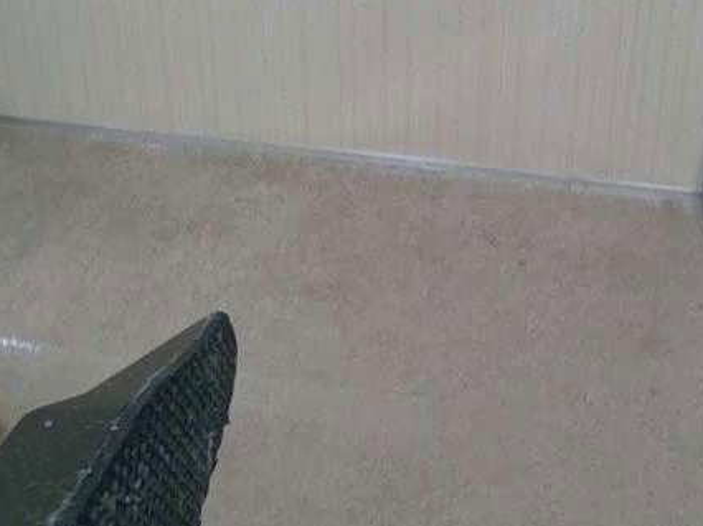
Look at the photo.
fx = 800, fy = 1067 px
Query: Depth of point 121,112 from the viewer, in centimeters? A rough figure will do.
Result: 122 cm
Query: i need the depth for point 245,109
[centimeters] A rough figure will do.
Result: 118 cm
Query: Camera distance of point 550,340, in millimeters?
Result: 814 mm
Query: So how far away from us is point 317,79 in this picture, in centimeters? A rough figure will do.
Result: 114 cm
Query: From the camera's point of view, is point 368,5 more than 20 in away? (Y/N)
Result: Y
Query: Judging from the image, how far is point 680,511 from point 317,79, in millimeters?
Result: 692 mm
